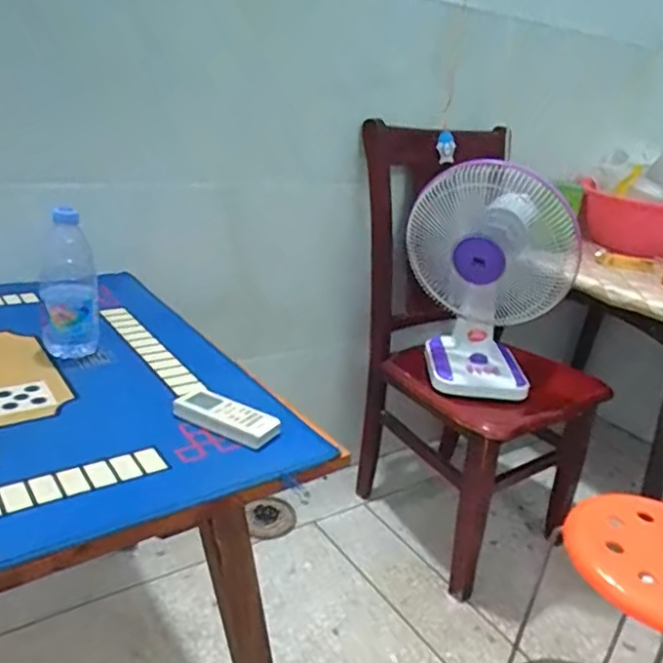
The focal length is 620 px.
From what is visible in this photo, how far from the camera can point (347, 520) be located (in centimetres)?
155.6

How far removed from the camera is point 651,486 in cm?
139.6

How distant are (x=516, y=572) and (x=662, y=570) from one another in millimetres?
506

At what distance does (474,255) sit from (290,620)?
0.78 metres

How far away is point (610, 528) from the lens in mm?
917

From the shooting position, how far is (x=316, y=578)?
1.36 m

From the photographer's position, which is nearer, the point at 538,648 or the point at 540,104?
the point at 538,648

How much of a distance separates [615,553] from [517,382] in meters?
0.43

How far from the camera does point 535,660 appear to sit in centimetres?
121.3

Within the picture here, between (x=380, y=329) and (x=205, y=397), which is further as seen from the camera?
(x=380, y=329)

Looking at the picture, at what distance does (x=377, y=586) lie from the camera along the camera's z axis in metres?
1.37

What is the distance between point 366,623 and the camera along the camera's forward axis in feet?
4.16

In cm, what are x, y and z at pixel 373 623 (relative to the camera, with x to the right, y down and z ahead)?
(8.7, 59.8, 127.3)

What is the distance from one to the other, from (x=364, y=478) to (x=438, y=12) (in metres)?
1.10

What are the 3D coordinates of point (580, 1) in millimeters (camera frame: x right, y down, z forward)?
(587, -778, 1466)

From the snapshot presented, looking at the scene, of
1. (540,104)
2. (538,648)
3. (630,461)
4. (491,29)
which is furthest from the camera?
(630,461)

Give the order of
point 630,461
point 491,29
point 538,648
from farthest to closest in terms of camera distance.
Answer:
point 630,461
point 491,29
point 538,648

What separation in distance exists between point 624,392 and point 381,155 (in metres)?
1.21

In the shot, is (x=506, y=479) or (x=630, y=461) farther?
(x=630, y=461)

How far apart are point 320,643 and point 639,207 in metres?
1.33

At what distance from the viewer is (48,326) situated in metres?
0.82

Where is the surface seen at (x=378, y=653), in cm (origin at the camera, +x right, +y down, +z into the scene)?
(9.1, 62.1, 119.8)

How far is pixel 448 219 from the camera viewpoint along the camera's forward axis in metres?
1.21
